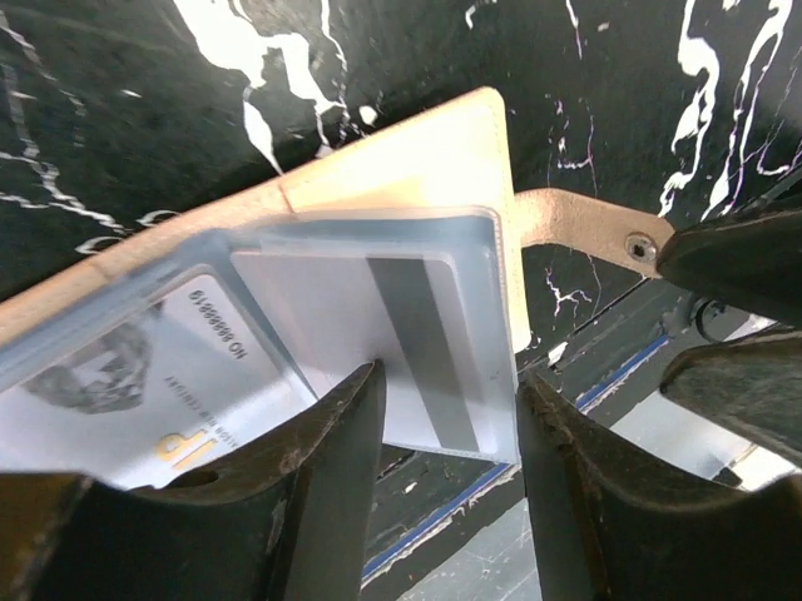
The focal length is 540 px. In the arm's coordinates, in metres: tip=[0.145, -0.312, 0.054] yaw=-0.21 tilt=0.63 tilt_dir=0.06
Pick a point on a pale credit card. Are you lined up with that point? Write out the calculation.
Pale credit card: at (171, 391)
Spot straight below the gripper: (446, 370)
Gap right in the picture ≈ -0.063 m
Gap up in the picture ≈ 0.010 m (as if seen from straight overhead; perspective puts the point's pixel below the landing spot)
Picture right, in the arm's axes = (cos(yaw), sin(yaw)) = (cos(-0.21), sin(-0.21)) = (0.978, -0.208)
Picture up, in the arm's axes = (-sin(yaw), cos(yaw)) = (0.208, 0.978)
Move = gap right × picture right + gap up × picture up = -0.063 × (0.978, -0.208) + 0.010 × (0.208, 0.978) = (-0.060, 0.023) m
Target = tip + move = (0.145, -0.312) + (-0.060, 0.023) = (0.085, -0.289) m
Distance to move = √((-0.060)² + 0.023²) = 0.064 m
Lined up (within 0.02 m)? 0.064 ≥ 0.02, so no
